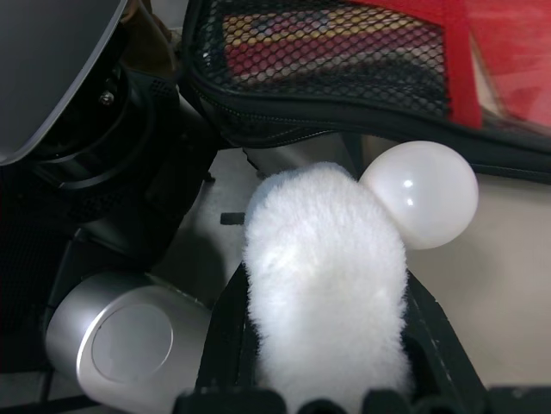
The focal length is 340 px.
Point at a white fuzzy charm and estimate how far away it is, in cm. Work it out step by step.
Location: (328, 275)
Edge pixels: (248, 295), (406, 282)
Apparent size = sqrt((406 - 248)**2 + (295 - 282)**2) = 159 px
Physical size ~ 3.3 cm
Depth = focal length * physical size / apparent size = 340 * 3.3 / 159 = 7.1 cm
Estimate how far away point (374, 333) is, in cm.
6.2
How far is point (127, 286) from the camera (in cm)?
22.9
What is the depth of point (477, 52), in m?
0.155
